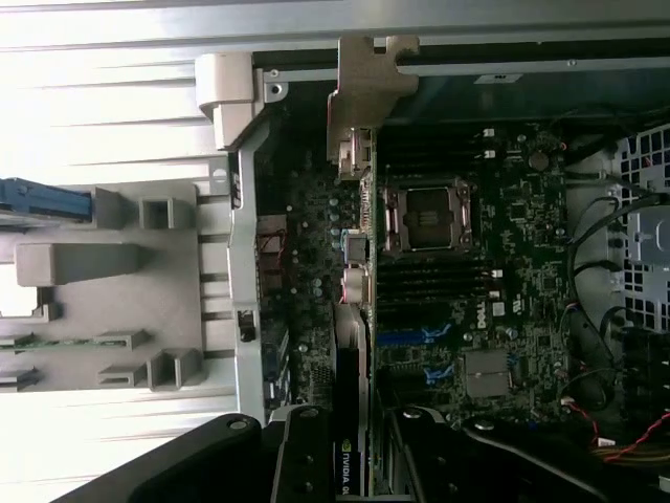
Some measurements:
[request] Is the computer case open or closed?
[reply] The computer case is open, with its insides showing.
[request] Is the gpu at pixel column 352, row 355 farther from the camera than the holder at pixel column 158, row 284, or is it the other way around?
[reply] The holder
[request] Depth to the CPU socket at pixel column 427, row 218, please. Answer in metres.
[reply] Roughly 0.404 metres
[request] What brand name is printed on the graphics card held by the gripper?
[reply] The graphics card has the name NVIDIA printed on it.
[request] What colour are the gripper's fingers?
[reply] The gripper's fingers are black.
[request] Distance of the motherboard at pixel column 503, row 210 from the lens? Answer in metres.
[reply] Roughly 0.410 metres
